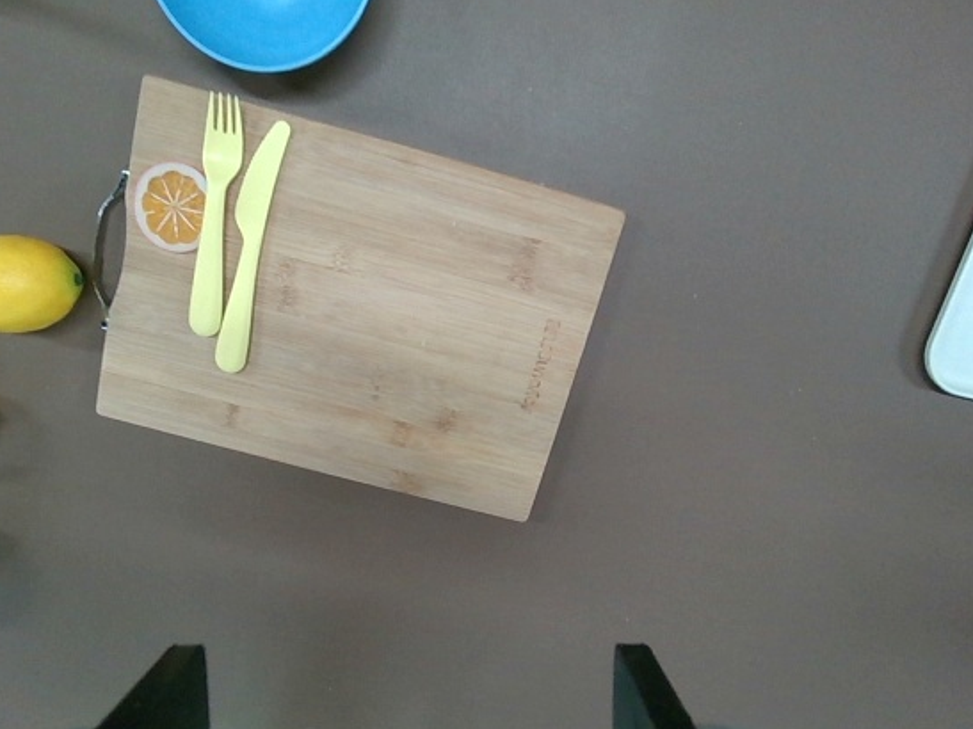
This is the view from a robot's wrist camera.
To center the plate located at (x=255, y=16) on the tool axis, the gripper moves 11.6 cm left and 27.7 cm up.
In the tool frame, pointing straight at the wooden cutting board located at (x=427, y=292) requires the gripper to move up.
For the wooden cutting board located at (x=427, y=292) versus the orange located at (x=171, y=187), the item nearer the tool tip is the wooden cutting board.
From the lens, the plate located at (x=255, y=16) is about 42.8 cm away.
